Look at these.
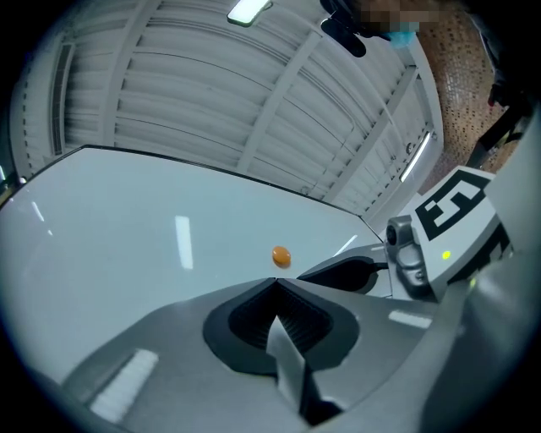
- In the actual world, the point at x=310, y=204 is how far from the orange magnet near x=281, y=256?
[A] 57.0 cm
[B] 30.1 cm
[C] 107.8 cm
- B
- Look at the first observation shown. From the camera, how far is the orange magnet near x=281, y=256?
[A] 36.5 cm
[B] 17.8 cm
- B
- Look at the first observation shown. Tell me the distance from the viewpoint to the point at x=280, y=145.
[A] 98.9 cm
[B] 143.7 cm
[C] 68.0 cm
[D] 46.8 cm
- B
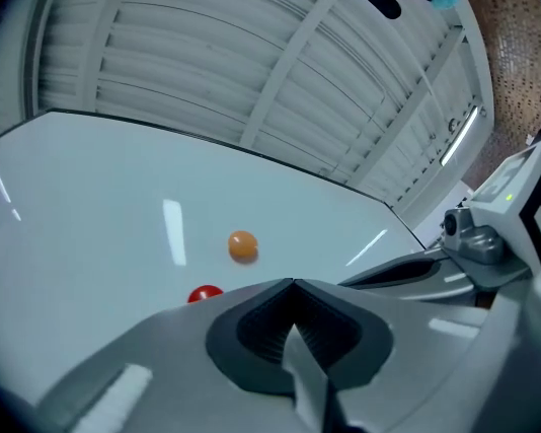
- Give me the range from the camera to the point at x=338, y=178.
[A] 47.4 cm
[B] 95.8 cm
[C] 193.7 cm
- C
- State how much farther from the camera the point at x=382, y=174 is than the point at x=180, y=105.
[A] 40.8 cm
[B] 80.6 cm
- B
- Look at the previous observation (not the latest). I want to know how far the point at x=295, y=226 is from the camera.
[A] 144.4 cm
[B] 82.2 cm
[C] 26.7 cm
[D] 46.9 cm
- C
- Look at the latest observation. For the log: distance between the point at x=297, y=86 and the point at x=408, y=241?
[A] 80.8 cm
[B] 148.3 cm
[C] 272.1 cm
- B
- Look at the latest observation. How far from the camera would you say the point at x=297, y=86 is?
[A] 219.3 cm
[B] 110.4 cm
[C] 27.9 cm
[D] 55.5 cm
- B
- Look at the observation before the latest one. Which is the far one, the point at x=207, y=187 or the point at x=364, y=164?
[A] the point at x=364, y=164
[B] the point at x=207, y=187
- A
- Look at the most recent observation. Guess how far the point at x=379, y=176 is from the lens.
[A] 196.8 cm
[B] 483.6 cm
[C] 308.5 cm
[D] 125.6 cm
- A
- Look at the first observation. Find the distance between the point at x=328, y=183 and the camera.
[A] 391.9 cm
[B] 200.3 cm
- B
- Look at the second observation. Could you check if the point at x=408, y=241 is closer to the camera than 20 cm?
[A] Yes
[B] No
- B
